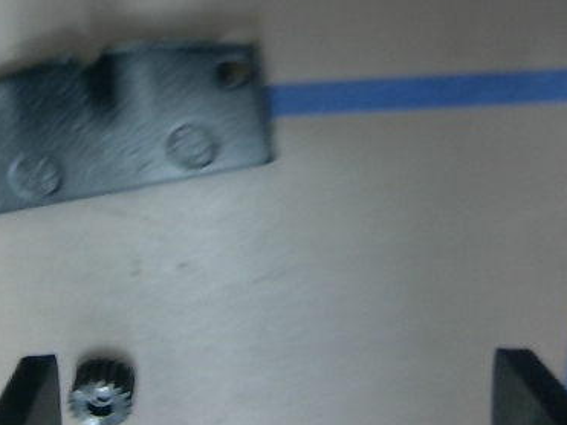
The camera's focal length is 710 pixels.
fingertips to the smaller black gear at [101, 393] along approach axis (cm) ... 9.7
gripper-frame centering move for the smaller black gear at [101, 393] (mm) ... left by 56 and down by 58
